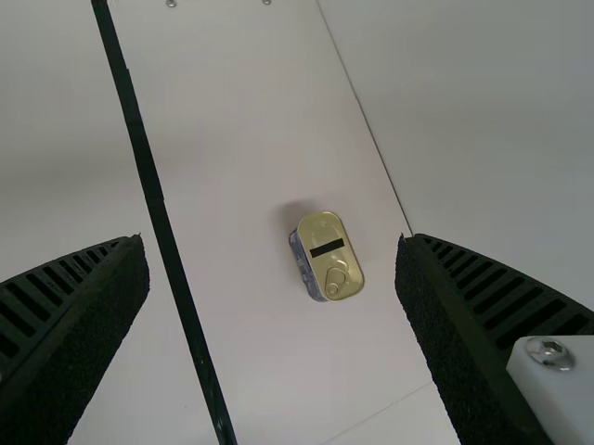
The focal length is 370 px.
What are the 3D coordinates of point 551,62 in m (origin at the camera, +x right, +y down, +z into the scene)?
(0.215, -0.135, 0.305)

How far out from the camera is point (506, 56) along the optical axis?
0.335m

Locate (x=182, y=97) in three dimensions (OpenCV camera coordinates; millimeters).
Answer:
(-146, -158, 461)

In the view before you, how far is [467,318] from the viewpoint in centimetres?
7.6

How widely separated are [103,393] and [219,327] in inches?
4.89

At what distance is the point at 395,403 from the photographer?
1.420 feet

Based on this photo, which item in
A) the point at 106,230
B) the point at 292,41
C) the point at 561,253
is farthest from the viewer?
the point at 292,41

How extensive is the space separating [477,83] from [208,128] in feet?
1.018

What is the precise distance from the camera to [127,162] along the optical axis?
16.42 inches

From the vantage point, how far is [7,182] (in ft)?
1.230

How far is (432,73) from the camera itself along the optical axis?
414 mm

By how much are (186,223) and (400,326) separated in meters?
0.293

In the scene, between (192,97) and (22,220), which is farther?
(192,97)

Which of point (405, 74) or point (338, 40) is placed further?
point (338, 40)

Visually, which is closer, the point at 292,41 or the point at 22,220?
the point at 22,220

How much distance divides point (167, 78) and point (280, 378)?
1.281 ft

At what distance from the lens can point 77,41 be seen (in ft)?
1.442

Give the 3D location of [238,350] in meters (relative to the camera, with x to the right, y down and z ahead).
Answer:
(-0.065, 0.141, 0.396)

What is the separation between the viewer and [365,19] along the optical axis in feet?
1.603

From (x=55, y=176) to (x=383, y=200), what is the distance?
0.400 m

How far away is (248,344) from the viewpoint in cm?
40.1

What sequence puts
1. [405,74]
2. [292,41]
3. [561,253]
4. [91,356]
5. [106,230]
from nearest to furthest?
[91,356] < [561,253] < [106,230] < [405,74] < [292,41]
